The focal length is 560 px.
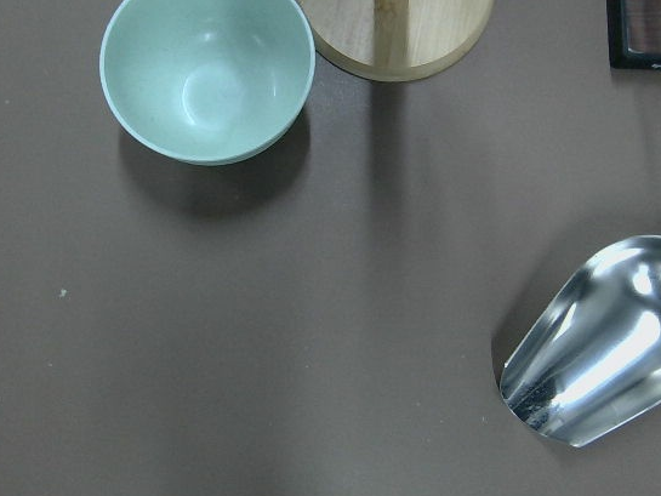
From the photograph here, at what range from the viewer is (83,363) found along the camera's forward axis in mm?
371

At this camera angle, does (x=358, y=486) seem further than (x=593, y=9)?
No

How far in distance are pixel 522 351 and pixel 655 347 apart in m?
0.084

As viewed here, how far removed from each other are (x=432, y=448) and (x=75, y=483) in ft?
0.766

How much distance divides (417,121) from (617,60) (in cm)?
15.2

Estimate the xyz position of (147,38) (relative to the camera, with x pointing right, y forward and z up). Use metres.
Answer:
(-0.122, 0.370, 0.140)

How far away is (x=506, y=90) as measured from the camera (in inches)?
16.18

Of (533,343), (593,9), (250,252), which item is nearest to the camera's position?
(533,343)

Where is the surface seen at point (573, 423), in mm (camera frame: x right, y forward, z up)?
(153, 359, -111)

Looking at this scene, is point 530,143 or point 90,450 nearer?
point 90,450

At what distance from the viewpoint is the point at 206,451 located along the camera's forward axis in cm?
36.5

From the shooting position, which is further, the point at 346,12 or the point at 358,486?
the point at 346,12

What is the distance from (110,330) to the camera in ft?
1.231

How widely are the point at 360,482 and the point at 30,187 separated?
0.993 feet

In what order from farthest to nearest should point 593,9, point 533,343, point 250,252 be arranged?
1. point 593,9
2. point 250,252
3. point 533,343

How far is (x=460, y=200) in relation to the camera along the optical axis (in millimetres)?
397

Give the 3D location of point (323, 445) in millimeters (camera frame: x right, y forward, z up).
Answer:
(-5, 368, -130)

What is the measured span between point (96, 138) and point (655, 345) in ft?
1.313

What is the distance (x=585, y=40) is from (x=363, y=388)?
0.988 ft

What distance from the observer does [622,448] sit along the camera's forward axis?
0.374 m

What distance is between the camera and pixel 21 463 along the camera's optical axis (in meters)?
0.360

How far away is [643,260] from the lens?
14.35 inches

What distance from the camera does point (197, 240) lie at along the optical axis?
387 millimetres
